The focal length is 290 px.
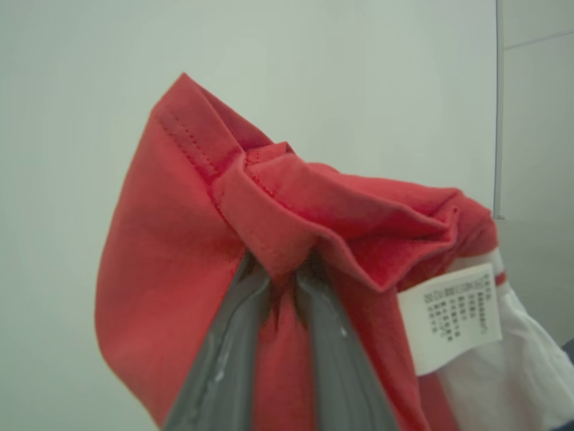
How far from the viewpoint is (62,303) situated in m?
0.44

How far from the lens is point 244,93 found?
60.8 cm

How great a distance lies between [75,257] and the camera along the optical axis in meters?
0.44

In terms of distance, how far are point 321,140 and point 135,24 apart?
0.43 meters

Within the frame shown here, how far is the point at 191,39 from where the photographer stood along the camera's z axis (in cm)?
53.3

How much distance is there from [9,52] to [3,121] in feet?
0.32

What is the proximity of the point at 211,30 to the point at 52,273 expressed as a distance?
0.51 m

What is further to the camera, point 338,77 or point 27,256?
point 338,77

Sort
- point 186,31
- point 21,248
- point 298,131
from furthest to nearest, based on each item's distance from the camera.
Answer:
1. point 298,131
2. point 186,31
3. point 21,248

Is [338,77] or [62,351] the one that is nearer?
[62,351]

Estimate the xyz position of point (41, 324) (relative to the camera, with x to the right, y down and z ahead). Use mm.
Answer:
(-386, 171, 419)

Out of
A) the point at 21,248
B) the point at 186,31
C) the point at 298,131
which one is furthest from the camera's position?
the point at 298,131

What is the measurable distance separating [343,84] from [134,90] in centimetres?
46.2

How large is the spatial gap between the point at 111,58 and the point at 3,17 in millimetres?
141

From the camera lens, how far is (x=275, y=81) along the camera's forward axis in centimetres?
64.2

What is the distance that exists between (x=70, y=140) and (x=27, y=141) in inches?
2.16

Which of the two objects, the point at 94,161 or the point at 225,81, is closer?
the point at 94,161

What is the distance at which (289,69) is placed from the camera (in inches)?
25.72

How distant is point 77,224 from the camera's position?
0.44 meters

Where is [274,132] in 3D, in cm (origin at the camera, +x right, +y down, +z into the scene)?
(-2.9, -18.4, 64.9)

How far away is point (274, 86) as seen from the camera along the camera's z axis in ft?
2.11

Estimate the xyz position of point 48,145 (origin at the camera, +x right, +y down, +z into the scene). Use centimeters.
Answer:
(-35.8, -10.6, 41.4)

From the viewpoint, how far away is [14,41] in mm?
379
